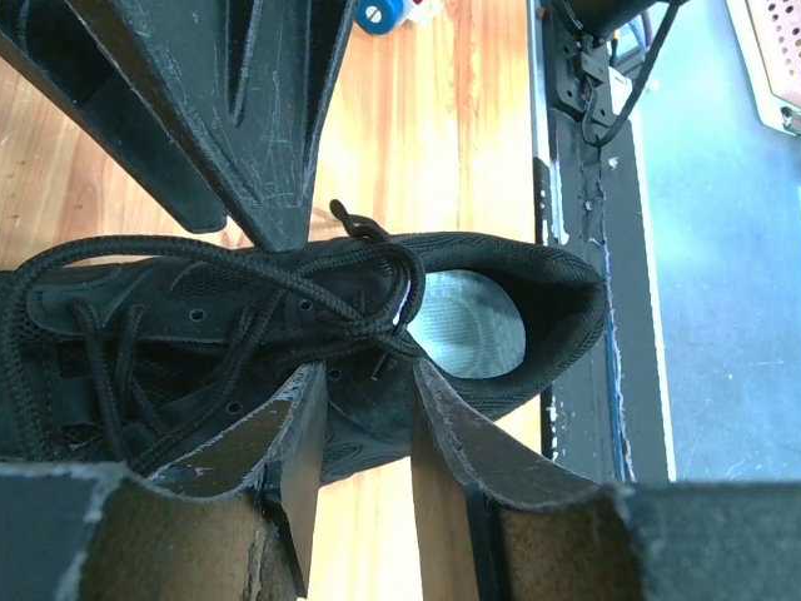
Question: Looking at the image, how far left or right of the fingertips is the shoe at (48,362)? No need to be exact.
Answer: Something like 0.08 metres left.

